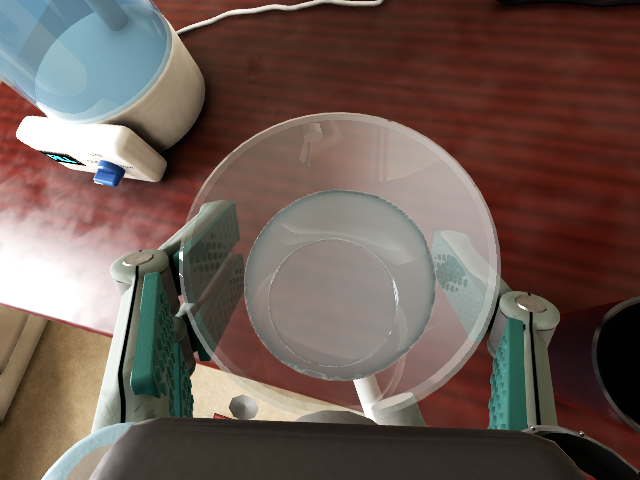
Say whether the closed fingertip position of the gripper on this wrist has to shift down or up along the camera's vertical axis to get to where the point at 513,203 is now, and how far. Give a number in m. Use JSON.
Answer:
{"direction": "up", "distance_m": 0.041}

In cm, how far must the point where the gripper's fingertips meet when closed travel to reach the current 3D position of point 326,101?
26.8

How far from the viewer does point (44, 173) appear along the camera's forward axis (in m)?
0.383

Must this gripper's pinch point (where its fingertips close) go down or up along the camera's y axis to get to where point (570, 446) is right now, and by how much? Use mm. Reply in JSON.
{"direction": "down", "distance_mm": 19}

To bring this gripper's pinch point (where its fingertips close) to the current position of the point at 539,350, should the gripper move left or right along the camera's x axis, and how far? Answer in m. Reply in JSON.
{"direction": "right", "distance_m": 0.049}

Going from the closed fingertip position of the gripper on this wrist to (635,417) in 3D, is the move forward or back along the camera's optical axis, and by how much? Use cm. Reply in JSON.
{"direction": "forward", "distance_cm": 4.7}

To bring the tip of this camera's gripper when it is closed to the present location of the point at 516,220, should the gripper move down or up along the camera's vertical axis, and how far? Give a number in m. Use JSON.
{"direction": "up", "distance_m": 0.026}

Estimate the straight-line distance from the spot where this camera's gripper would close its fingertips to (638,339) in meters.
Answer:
0.211

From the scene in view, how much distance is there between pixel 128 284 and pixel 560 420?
293 millimetres

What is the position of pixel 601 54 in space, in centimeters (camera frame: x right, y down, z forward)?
(27.7, -18.2, 30.9)

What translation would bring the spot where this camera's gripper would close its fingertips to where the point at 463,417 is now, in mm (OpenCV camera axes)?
(102, 126, 106)

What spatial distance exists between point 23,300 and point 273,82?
1.185 feet

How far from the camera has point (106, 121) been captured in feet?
0.986

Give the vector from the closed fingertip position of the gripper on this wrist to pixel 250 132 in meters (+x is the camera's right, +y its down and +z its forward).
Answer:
(-0.084, -0.129, 0.218)

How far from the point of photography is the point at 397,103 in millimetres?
330

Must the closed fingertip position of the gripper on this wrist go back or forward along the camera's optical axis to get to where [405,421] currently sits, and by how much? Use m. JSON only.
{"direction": "back", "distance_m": 0.055}

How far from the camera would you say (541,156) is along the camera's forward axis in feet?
0.946

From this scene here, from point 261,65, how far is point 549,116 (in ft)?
1.027

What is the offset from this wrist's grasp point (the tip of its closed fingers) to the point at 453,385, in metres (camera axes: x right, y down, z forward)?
(0.098, 0.105, 0.113)

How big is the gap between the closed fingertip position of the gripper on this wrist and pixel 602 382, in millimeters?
140
